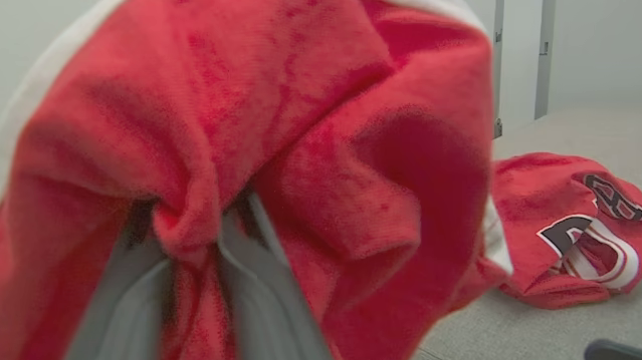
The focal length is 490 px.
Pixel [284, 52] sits 85 mm from the camera.
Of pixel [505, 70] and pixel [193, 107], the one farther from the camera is pixel [505, 70].
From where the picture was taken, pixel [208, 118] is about 79 mm away.
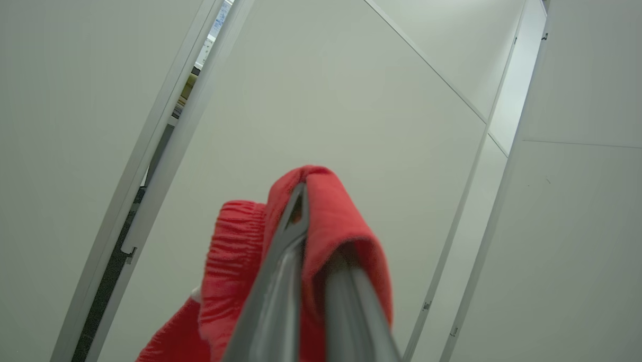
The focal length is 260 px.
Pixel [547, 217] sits 860 mm from the camera.
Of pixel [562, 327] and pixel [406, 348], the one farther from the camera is pixel [406, 348].
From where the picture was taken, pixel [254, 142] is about 560 mm away.
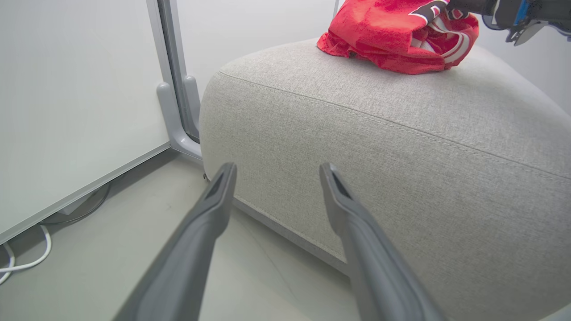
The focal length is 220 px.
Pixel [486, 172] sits 195 mm from the camera.
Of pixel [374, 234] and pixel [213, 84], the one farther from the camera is pixel [213, 84].
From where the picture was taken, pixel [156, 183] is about 590 mm away.
